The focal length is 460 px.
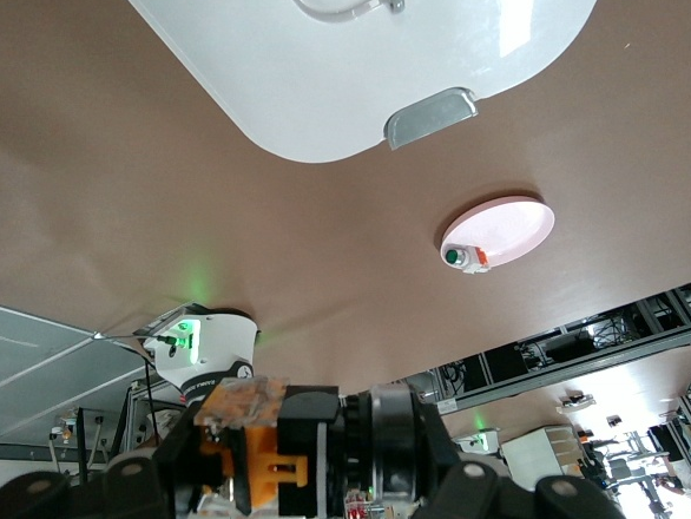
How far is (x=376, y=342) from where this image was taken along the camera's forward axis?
1.068 meters

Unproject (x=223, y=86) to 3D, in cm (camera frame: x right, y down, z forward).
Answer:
(-7.4, -10.4, 27.5)

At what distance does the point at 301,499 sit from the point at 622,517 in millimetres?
77

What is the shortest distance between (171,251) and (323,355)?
537 mm

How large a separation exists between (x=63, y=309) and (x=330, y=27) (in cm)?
67.8

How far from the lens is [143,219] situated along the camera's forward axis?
0.579 m

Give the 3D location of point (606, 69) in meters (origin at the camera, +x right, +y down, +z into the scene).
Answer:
(0.287, -0.209, 0.502)

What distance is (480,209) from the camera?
0.672 meters

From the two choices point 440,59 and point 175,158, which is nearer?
point 440,59

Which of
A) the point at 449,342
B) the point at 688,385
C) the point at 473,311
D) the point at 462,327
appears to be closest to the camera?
the point at 473,311

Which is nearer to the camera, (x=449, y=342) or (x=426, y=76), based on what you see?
(x=426, y=76)

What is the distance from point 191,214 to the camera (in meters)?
0.583

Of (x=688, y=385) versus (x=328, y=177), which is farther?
(x=688, y=385)

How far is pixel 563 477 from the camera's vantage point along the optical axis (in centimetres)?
10.5

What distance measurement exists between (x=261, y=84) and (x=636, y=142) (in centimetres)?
55.8

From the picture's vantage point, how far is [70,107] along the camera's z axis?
431mm

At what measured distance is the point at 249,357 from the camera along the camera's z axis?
83.3cm

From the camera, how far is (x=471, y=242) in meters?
0.751

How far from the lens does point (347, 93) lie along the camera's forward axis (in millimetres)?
293

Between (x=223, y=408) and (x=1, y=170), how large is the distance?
498mm

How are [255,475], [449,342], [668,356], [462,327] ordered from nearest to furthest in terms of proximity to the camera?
[255,475] < [462,327] < [449,342] < [668,356]

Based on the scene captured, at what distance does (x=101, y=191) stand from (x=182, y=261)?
170 mm

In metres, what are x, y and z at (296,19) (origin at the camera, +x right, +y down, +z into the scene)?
(-0.027, -0.129, 0.246)
